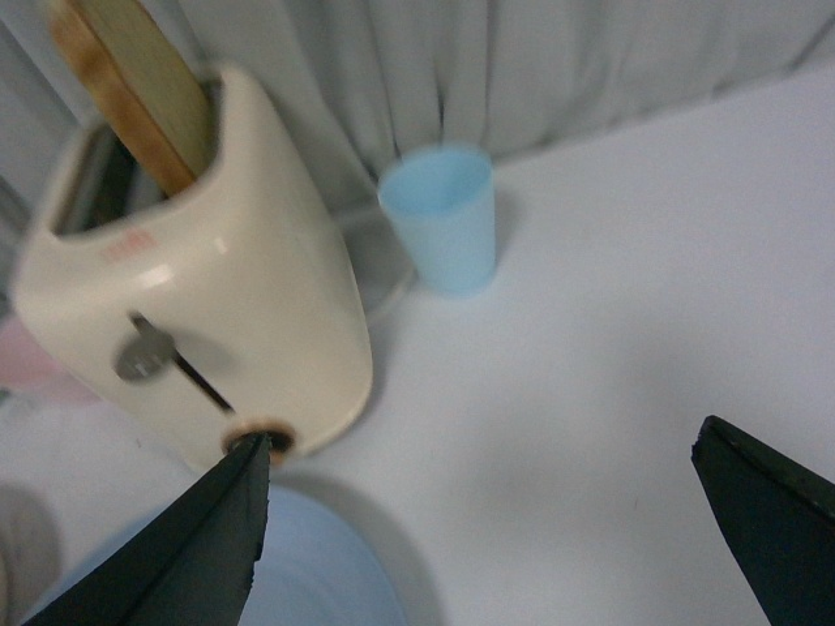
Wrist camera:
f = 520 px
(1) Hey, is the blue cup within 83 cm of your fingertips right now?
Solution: Yes.
